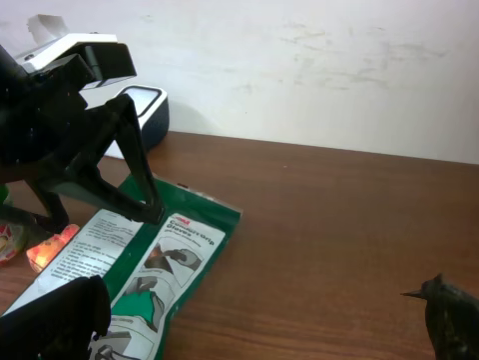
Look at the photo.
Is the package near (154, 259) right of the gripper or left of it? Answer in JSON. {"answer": "left"}
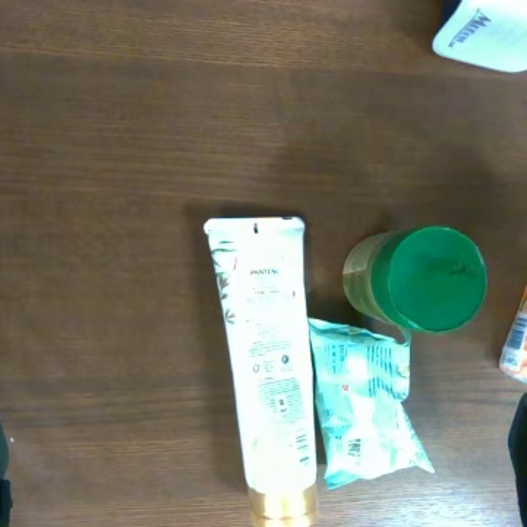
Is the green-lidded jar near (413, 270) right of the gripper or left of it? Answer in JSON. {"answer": "right"}
